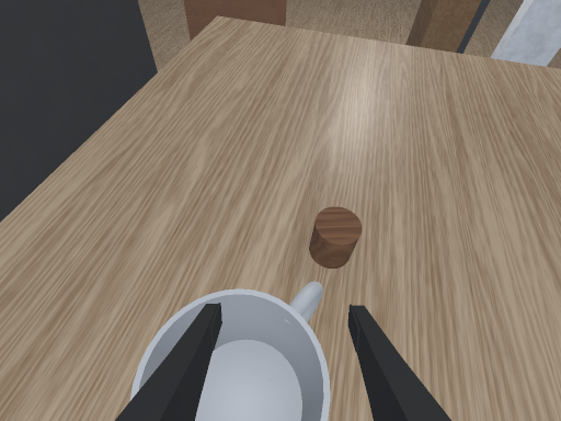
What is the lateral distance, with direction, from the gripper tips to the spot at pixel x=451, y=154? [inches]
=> right by 8.5 inches
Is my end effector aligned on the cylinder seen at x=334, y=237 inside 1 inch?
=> no
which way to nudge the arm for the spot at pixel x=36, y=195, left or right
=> left
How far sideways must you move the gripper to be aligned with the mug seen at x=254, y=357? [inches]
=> left by 0.9 inches
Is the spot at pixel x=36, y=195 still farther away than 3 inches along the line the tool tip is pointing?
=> yes
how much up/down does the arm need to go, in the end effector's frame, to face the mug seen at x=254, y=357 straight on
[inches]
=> down by 3.1 inches
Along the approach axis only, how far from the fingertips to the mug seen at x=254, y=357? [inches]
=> 2.1 inches
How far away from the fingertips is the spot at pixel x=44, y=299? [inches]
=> 8.7 inches
